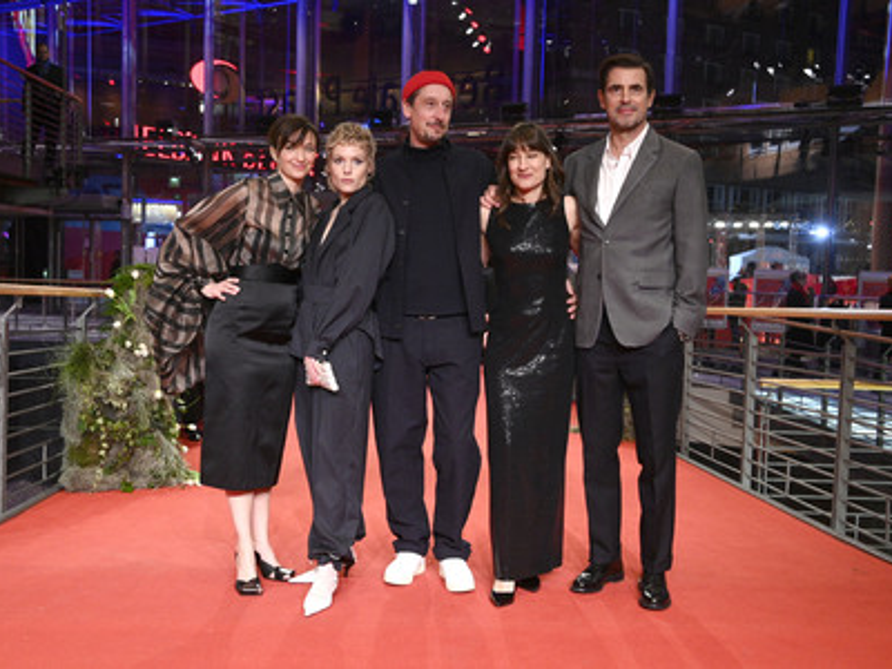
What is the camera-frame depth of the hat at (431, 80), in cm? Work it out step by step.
Opposite edges: (402, 91), (455, 87)
Actual size across the view ≈ 19.7 cm
Size in pixels = √((455 − 402)² + (91 − 87)²) = 53 px
Focal length ≈ 1000 px
Depth = focal length × actual size / size in pixels = 1000 × 19.7 / 53 = 371.7 cm
